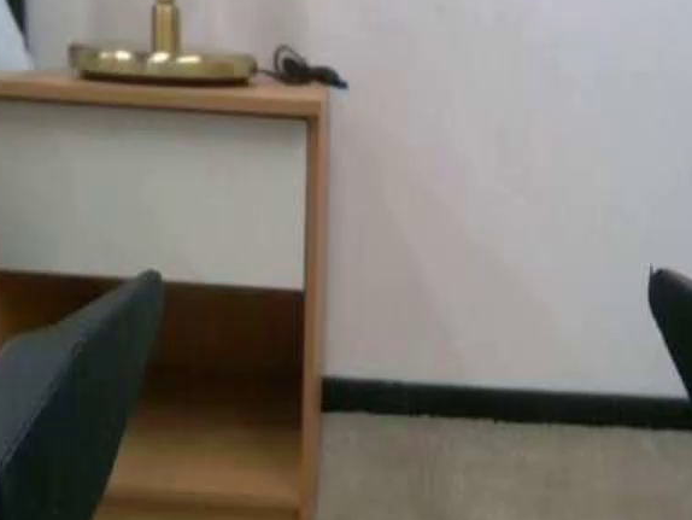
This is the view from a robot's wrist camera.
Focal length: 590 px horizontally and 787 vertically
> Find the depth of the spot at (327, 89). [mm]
901
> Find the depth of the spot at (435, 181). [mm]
994
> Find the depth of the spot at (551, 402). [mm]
1064
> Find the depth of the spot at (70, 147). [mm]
655
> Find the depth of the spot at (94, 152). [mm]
656
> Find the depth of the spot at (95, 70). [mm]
682
